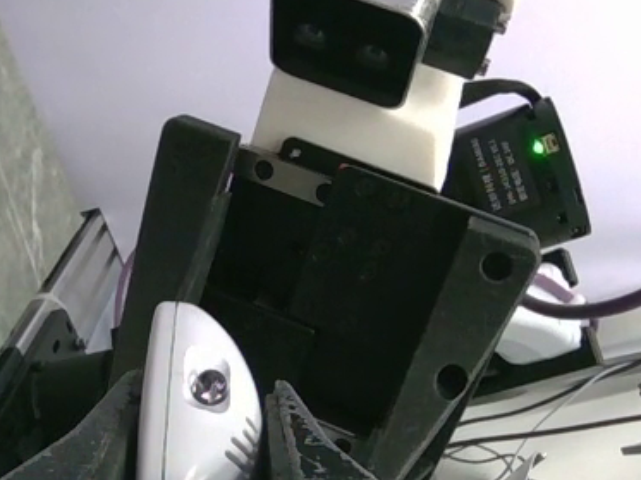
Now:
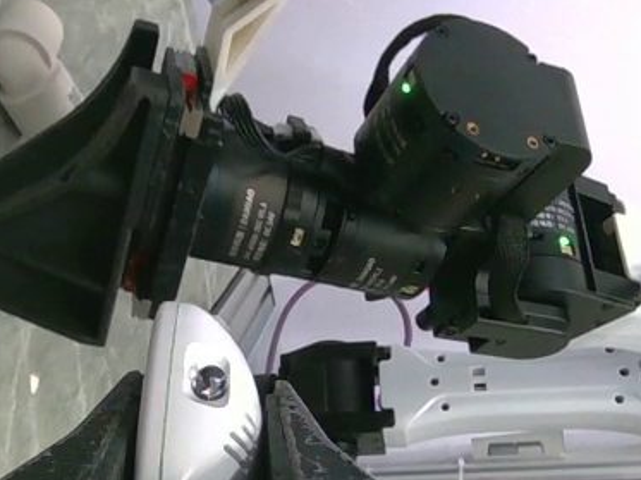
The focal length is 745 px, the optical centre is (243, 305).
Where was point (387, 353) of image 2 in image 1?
hidden
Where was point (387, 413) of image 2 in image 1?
hidden
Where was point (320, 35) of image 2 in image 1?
out of view
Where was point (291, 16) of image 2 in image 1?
out of view
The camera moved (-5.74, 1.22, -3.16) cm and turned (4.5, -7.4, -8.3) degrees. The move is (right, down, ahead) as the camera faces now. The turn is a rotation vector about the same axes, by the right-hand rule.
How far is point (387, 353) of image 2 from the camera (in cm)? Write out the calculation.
Match in image 1: hidden, so can't triangulate
Estimated depth ≈ 52.1 cm
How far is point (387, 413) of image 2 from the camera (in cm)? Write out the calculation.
Match in image 1: hidden, so can't triangulate
Estimated depth ≈ 49.7 cm
